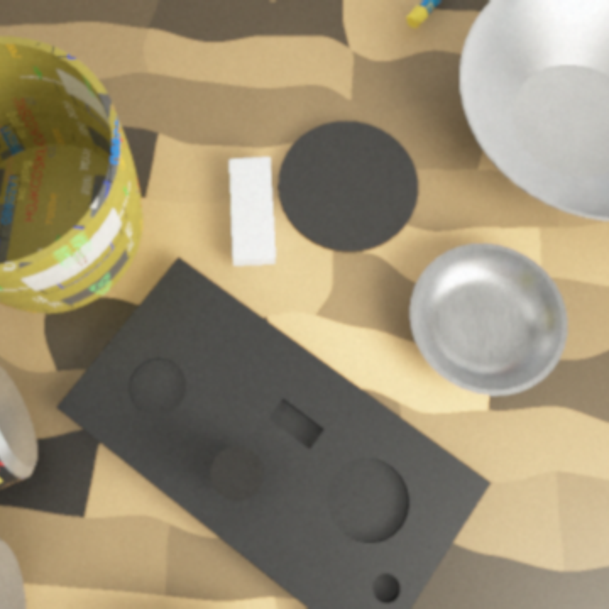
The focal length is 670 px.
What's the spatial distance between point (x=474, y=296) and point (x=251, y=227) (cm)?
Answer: approx. 13.7 centimetres
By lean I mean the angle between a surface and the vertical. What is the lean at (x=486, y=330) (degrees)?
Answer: approx. 90 deg
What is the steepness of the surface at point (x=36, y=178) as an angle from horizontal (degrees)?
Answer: approx. 0 deg
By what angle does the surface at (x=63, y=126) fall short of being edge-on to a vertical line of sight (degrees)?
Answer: approx. 5 deg
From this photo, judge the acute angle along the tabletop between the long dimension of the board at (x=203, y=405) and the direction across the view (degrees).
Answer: approx. 36 deg
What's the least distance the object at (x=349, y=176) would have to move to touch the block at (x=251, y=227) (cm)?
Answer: approx. 0.4 centimetres
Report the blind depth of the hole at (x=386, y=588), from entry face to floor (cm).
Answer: approx. 0.7 centimetres
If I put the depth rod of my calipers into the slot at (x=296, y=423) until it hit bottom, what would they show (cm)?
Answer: approx. 0.7 centimetres
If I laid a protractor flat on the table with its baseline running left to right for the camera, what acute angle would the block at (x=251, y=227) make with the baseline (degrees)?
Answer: approx. 86 deg
